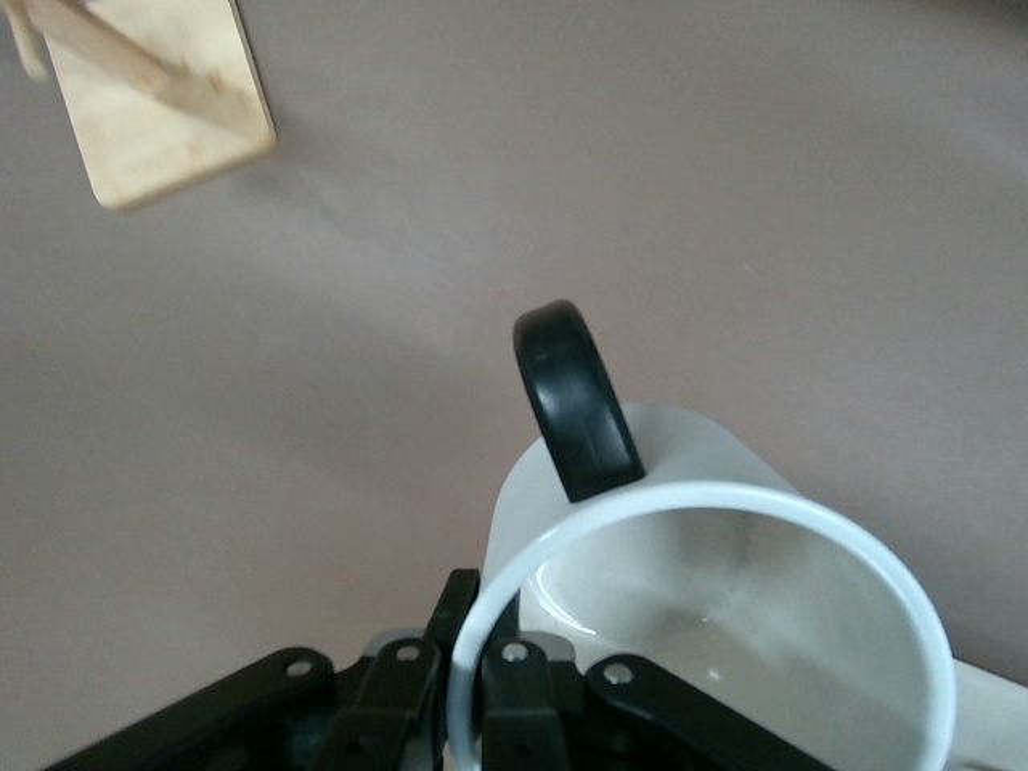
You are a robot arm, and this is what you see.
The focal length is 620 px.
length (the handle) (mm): 38
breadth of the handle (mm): 15
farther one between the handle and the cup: cup
